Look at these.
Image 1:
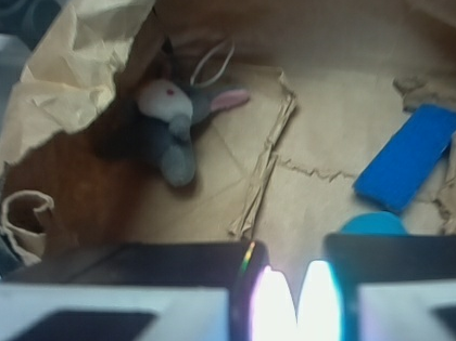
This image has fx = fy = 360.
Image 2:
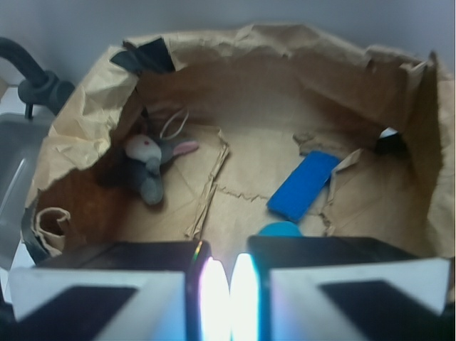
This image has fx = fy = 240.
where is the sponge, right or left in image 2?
right
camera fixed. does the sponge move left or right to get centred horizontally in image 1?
left
